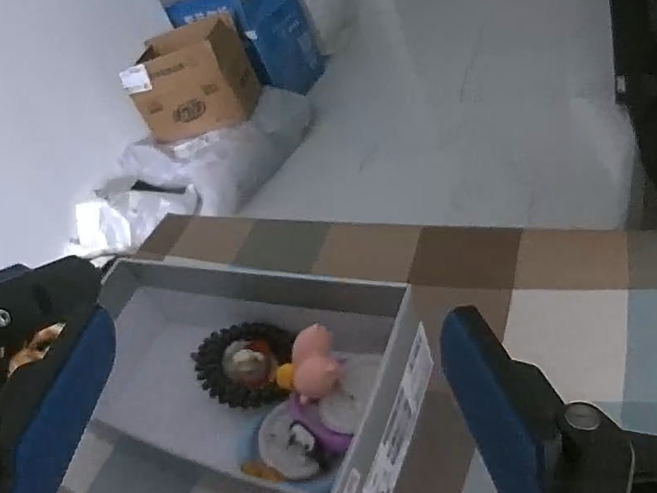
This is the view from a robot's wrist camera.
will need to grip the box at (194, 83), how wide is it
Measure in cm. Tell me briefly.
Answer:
I'd estimate 28.7 centimeters.
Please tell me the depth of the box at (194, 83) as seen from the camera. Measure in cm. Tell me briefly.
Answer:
About 111.9 centimeters.
